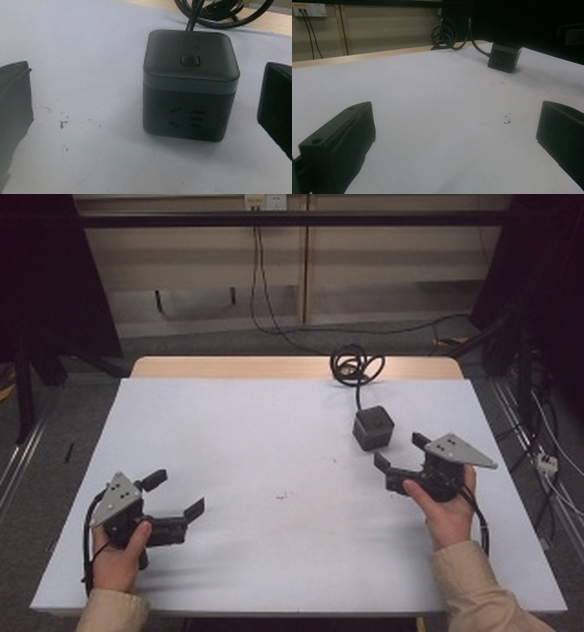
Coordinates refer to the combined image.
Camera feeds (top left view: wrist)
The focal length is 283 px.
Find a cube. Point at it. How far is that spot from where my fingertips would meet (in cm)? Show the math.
Where the fingertips would meet: at (140, 79), depth: about 11.2 cm
Cube: at (191, 84), depth: about 17.2 cm
Ahead = object depth - fingertip depth = 17.2 - 11.2 = 6.0 cm
Right of the fingertips: about 3.6 cm
Down from the fingertips: about 0.8 cm
Distance = sqrt(ahead^2 + right^2 + down^2) = sqrt(6.0^2 + 3.6^2 + 0.8^2) = 7.0 cm
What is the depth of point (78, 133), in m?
0.21
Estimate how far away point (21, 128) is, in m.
0.09
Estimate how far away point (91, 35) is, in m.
0.33
